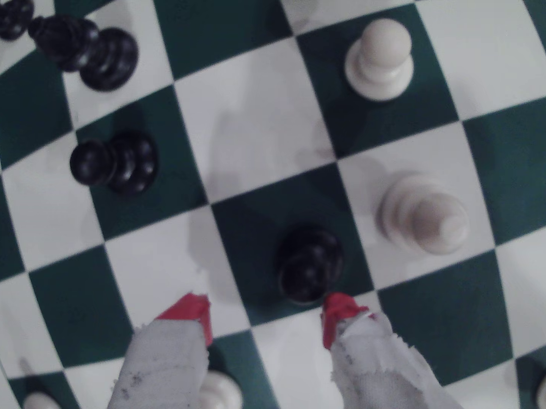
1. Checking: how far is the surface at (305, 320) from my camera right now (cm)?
12.7 centimetres
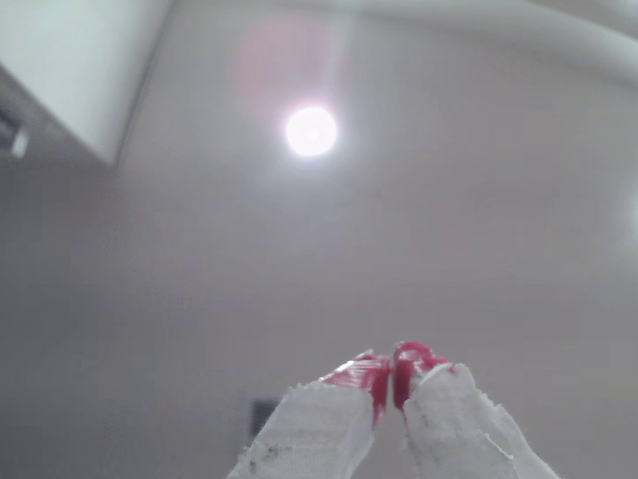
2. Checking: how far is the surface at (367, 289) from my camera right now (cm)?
82.8 centimetres
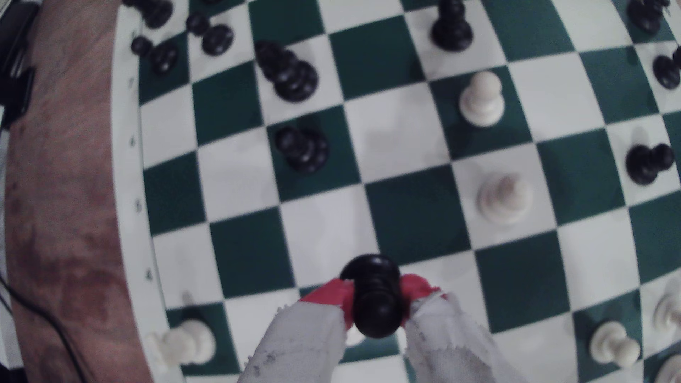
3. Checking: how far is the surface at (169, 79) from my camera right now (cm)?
20.4 centimetres
